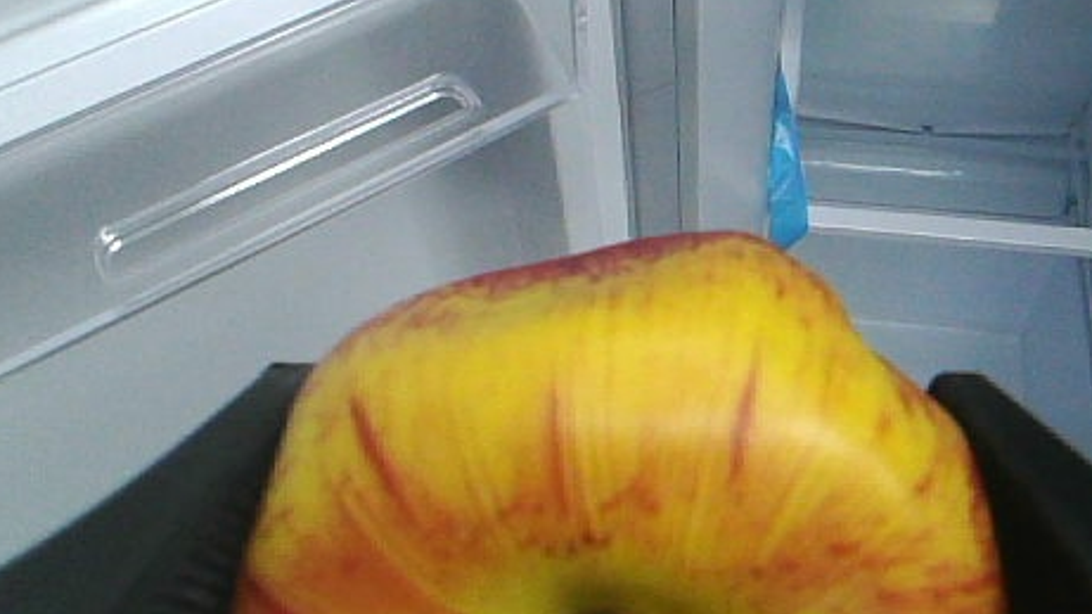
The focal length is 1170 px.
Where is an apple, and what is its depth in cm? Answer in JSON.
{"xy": [612, 508], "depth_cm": 8.1}
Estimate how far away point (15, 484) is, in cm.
38.4
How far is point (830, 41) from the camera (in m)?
1.15
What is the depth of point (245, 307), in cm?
38.8
